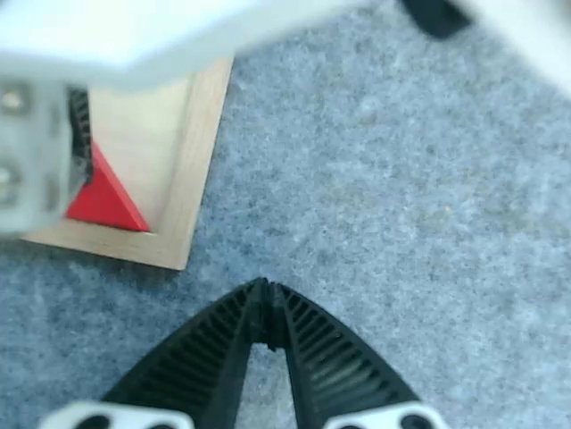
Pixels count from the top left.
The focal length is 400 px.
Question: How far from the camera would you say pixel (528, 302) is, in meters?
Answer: 0.138 m

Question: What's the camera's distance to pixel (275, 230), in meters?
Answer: 0.138 m

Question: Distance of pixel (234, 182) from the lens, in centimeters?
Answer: 14.0 cm

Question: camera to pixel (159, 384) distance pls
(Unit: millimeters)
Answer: 81 mm

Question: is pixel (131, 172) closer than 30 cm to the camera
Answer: yep

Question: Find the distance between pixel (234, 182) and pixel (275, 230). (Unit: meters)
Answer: 0.022 m

